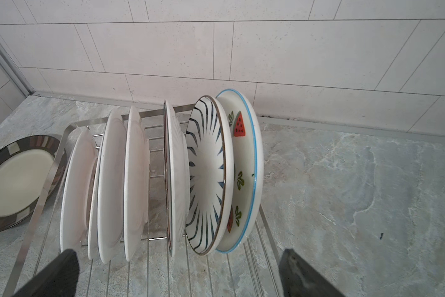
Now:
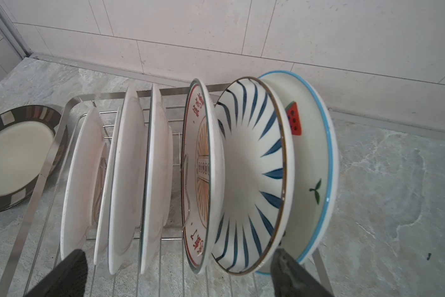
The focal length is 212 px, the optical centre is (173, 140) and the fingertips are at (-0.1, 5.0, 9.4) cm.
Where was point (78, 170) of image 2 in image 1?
[73, 177]
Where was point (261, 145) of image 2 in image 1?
[216, 146]
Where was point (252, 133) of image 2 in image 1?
[212, 139]
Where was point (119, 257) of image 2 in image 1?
[109, 250]
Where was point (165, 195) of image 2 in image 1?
[143, 196]
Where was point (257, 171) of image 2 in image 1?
[216, 166]
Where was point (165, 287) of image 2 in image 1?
[154, 283]
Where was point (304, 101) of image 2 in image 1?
[244, 110]
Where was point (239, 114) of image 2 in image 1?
[204, 125]
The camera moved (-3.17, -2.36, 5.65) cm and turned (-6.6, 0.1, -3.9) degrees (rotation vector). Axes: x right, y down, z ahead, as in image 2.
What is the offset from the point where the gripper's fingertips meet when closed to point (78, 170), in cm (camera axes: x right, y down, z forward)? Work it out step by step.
Match in image 1: (73, 177)
Lens distortion: small
Corrected for the turn = (73, 177) rotated by (6.6, -0.1, 3.9) degrees = (72, 145)
Shift in y = 145 - 170 = -25 px
Pixels from centre = 145 - 140 = 5 px
Depth = (focal length × move down - pixels from centre × move ahead) / shift = (212 × (-2.36) - 5 × 5.65) / (-25) = (-500.32 - 28.25) / (-25) = -528.57 / (-25) = 21.1 cm
Right of the camera ≈ -9.4 cm
Down from the camera ≈ 2.8 cm
Offset = (right, down, depth) - fingertips = (-9.4, 2.8, 21.1) - (-0.1, 5.0, 9.4) = (-9.3, -2.2, 11.7) cm
Is that point where the fingertips would close? no
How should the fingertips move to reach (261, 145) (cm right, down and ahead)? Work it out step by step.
Match in image 1: (216, 146)
Lens distortion: small
Corrected for the turn = (216, 146) rotated by (6.6, -0.1, 3.9) degrees = (216, 124)
Shift in x = 216 - 261 = -45 px
Pixels from centre = 216 - 173 = 43 px
Depth = (focal length × move right - pixels from centre × move ahead) / shift = (212 × (-3.17) - 43 × 5.65) / (-45) = (-672.04 - 242.95) / (-45) = -914.99 / (-45) = 20.3 cm
Right of the camera = (x - centre x) × depth / focal length = (261 - 173) × 20.3 / 212 = 8.4 cm
Down from the camera = (y - centre y) × depth / focal length = (145 - 140) × 20.3 / 212 = 0.5 cm
Offset = (right, down, depth) - fingertips = (8.4, 0.5, 20.3) - (-0.1, 5.0, 9.4) = (8.5, -4.5, 10.9) cm
Is that point where the fingertips would close? no
